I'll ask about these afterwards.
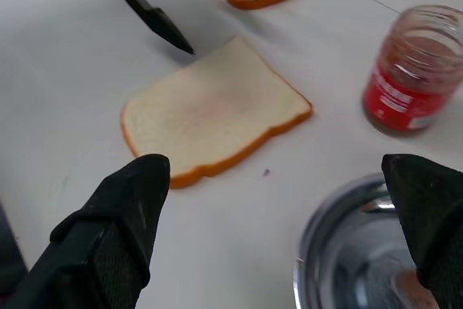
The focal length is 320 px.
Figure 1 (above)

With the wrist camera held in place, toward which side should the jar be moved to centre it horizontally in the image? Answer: left
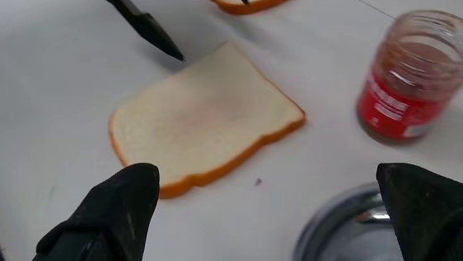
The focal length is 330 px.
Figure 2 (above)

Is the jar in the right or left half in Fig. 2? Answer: right
